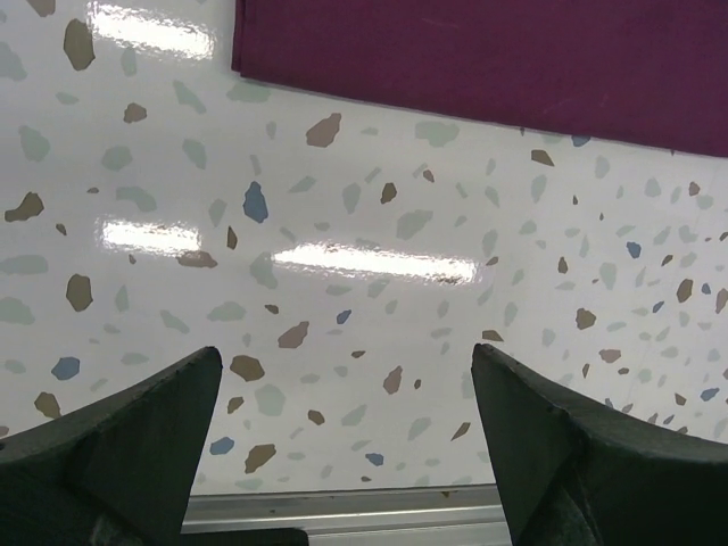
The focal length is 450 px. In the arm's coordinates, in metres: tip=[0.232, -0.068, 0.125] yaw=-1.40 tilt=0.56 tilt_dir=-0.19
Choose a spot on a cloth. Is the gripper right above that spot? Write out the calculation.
Cloth: pixel (633, 71)
Going straight down, the gripper lands at: (310, 257)
Error right in the image ≈ 0.194 m
Error up in the image ≈ 0.107 m
Image right, in the arm's axes = (cos(yaw), sin(yaw)) = (cos(-1.40), sin(-1.40)) = (0.170, -0.985)
Image up, in the arm's axes = (-sin(yaw), cos(yaw)) = (0.985, 0.170)
Move = error right · image right + error up · image up = 0.194 · (0.170, -0.985) + 0.107 · (0.985, 0.170) = (0.138, -0.173) m
New position = tip + move = (0.232, -0.068) + (0.138, -0.173) = (0.370, -0.241) m
Distance to move = √(0.138² + (-0.173)²) = 0.221 m
Lined up (within 0.02 m)? 0.221 ≥ 0.02, so no
